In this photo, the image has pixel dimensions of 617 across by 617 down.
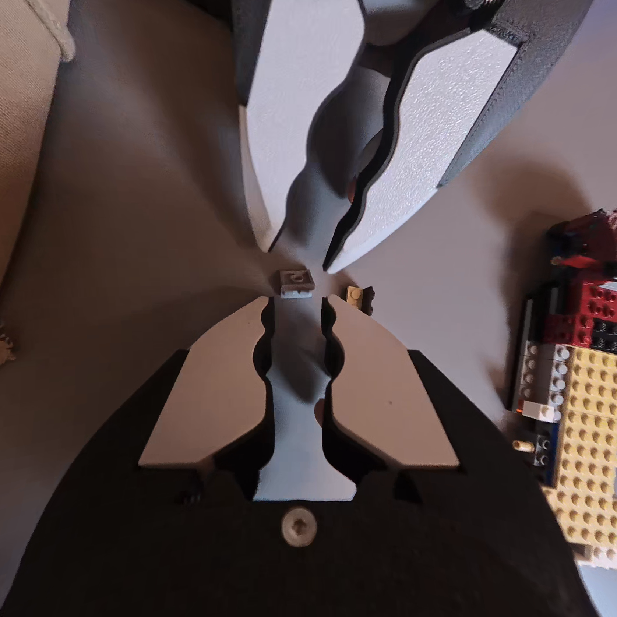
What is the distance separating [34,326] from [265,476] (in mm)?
131

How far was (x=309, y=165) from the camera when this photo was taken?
0.16 m

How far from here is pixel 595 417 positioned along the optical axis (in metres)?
0.16

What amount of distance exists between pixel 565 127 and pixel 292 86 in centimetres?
19.6

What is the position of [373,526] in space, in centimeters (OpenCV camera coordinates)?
(1.1, 3.7, 4.9)

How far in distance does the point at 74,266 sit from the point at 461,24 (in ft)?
0.58

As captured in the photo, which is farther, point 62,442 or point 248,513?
point 62,442

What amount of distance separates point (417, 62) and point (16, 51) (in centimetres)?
15.3

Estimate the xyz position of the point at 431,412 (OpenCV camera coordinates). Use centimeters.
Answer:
(3.0, 2.6, 7.4)

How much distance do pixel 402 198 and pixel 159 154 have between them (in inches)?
4.80

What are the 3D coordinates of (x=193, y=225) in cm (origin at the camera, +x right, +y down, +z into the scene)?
(-5.9, -4.2, 15.0)

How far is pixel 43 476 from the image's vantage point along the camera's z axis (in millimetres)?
128

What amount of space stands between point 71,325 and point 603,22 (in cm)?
36.3

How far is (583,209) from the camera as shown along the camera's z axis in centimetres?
19.1

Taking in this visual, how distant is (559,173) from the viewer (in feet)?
0.62

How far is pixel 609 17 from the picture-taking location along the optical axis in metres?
0.21

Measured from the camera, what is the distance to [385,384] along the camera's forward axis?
3.24 inches

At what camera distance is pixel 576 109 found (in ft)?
0.64

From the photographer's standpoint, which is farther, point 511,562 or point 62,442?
point 62,442

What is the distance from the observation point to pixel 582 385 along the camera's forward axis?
15.6cm
